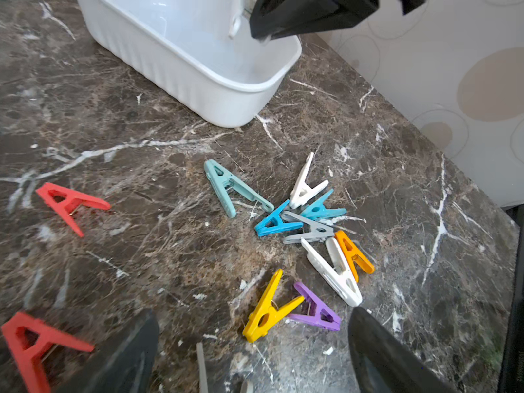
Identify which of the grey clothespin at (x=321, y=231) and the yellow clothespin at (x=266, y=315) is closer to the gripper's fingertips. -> yellow clothespin
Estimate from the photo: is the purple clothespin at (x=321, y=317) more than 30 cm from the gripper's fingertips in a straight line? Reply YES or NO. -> NO
